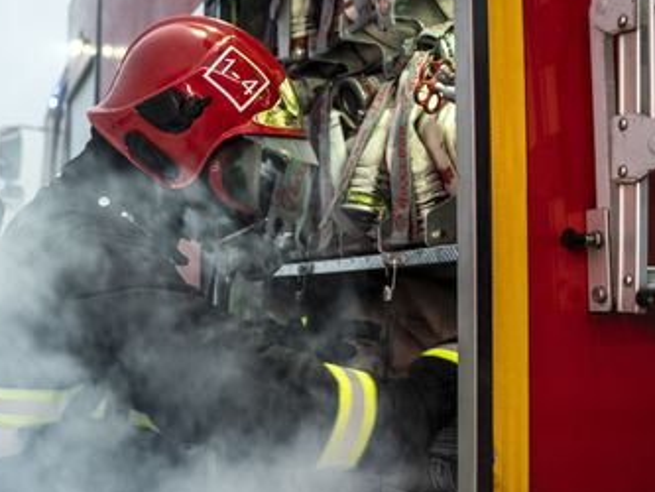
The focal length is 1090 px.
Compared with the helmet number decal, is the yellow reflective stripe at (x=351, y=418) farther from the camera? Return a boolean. false
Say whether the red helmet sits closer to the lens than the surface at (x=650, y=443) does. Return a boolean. false
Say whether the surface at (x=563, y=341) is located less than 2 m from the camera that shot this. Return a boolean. true
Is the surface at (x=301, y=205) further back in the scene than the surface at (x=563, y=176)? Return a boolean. true
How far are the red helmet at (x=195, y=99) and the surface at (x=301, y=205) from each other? around 0.50 m
